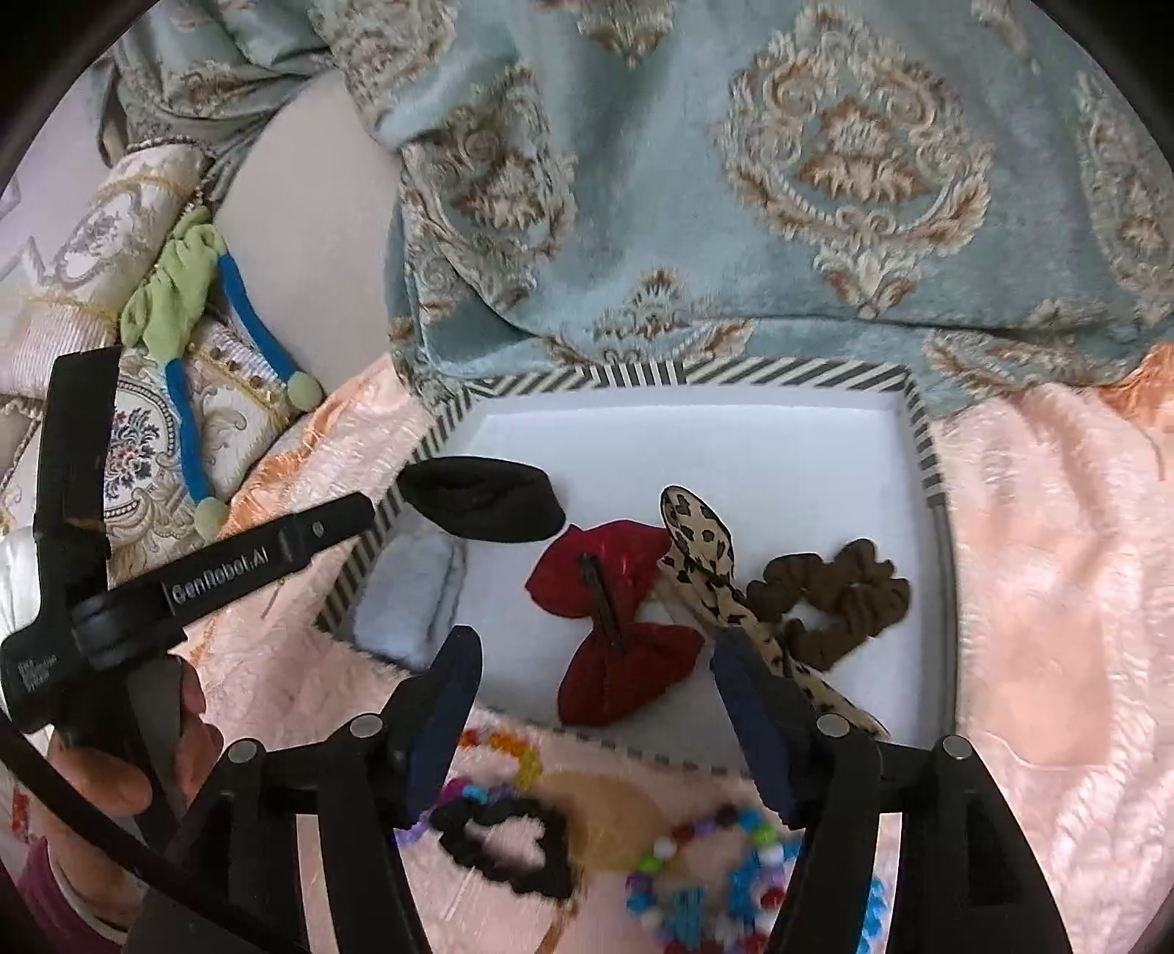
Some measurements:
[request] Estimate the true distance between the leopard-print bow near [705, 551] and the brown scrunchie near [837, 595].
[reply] 6.1 cm
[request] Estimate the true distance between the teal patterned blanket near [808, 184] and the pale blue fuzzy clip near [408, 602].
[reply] 38.3 cm
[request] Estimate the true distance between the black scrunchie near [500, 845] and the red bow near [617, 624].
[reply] 11.8 cm
